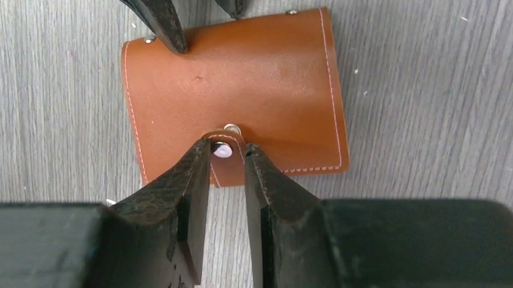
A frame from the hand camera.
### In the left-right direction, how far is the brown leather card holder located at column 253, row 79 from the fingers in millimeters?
13 right

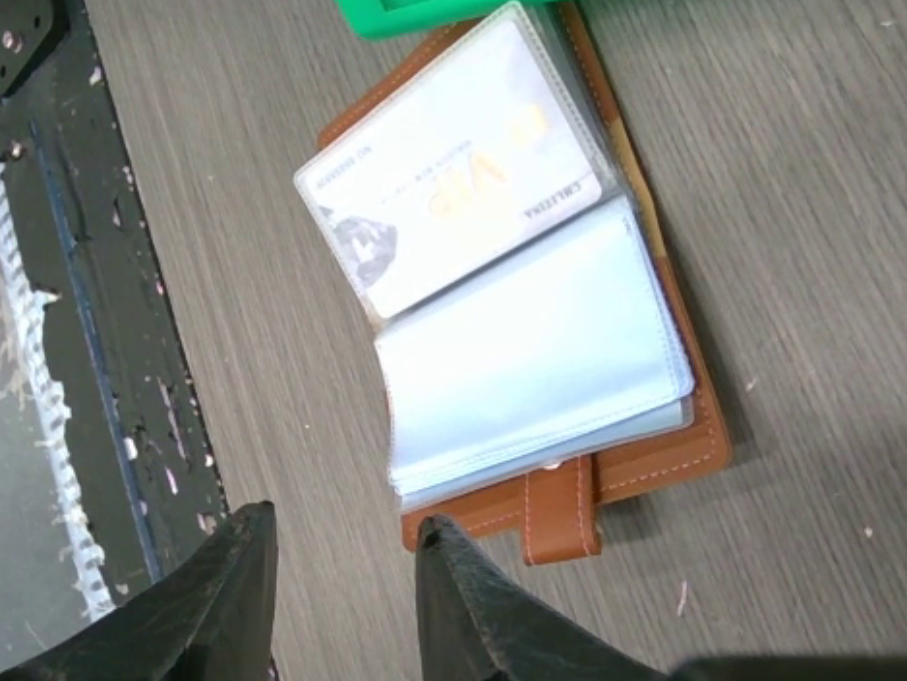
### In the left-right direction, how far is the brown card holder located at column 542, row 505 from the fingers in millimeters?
54 right

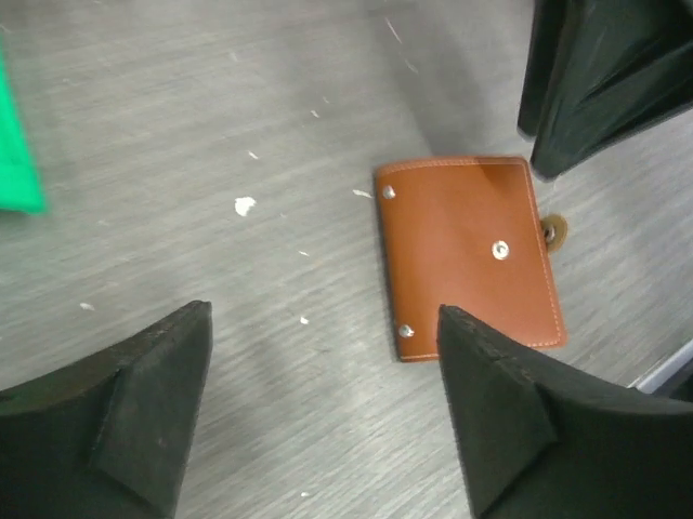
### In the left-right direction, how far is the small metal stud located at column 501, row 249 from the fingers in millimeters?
90 right

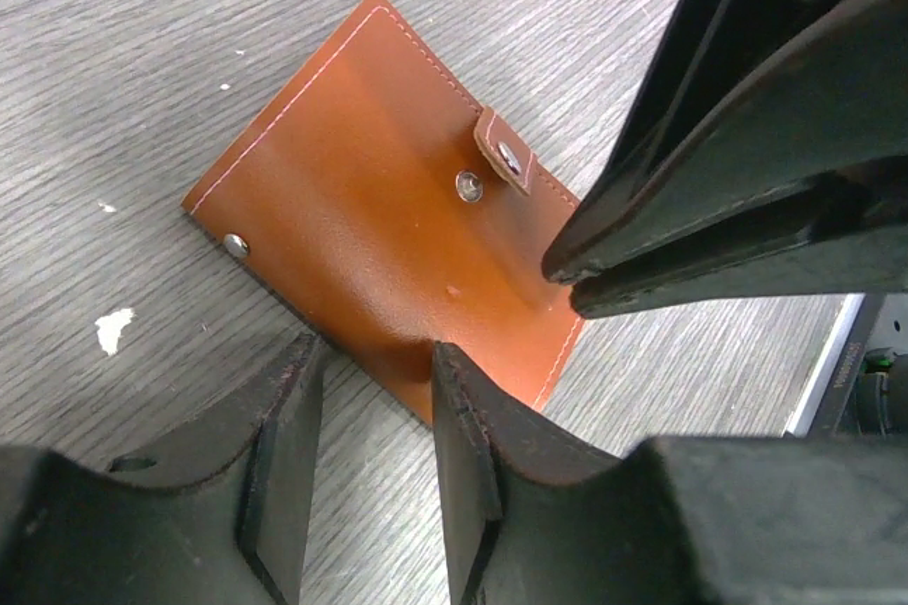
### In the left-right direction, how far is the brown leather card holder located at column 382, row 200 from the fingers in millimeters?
2 right

